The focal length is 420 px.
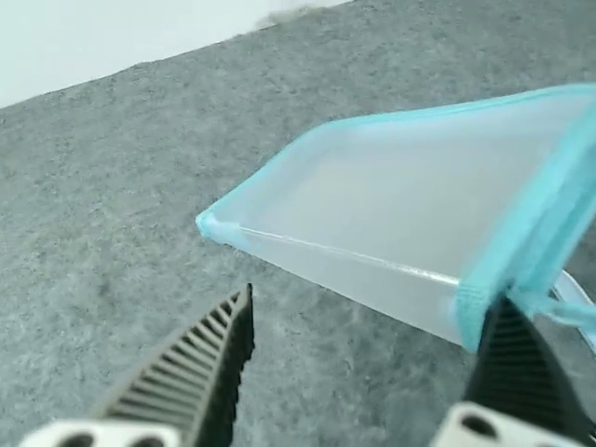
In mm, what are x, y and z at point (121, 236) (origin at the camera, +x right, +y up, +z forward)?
(-131, -8, 315)

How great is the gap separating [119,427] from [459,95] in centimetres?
33.2

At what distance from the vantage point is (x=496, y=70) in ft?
1.11

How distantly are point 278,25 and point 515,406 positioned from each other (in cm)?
41.6

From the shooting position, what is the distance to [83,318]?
0.932 feet

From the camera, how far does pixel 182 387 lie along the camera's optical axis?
86mm

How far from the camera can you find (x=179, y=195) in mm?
327

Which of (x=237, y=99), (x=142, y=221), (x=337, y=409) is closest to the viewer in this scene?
(x=337, y=409)

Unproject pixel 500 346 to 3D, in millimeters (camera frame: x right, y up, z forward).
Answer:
(45, -27, 94)

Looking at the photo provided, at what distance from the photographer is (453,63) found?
0.35 metres

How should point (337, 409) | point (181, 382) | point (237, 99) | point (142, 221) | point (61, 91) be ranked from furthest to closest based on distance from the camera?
1. point (61, 91)
2. point (237, 99)
3. point (142, 221)
4. point (337, 409)
5. point (181, 382)

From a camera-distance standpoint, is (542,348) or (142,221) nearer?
(542,348)

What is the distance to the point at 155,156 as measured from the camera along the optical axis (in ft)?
1.15

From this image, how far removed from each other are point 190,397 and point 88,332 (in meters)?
0.23

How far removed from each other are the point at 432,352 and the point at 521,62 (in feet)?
0.81

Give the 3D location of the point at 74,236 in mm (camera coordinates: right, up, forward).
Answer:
(-170, -9, 323)

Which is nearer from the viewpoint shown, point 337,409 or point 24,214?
point 337,409

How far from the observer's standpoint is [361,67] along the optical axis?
1.202 feet

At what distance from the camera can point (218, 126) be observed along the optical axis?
1.177 feet

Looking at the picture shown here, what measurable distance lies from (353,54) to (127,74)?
22.1cm

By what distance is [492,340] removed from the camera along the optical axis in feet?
0.32

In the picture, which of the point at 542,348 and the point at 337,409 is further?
the point at 337,409

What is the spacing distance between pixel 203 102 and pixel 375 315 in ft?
0.80
